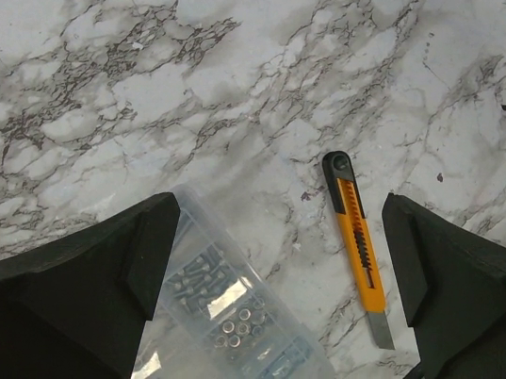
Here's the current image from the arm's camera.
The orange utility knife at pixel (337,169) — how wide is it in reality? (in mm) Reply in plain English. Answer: The width across the orange utility knife at pixel (337,169) works out to 22mm.
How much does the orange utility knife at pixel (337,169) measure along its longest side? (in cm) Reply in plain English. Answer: At its longest, the orange utility knife at pixel (337,169) measures roughly 20.1cm.
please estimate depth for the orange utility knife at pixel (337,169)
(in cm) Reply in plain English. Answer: In camera coordinates, the orange utility knife at pixel (337,169) has a depth of 34.0cm.
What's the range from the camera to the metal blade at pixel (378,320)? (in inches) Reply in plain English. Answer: In this image, the depth of the metal blade at pixel (378,320) is roughly 14.1in.
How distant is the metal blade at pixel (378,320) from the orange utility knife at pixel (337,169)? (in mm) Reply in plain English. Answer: Measured in 3D, the distance from the orange utility knife at pixel (337,169) to the metal blade at pixel (378,320) is 154mm.
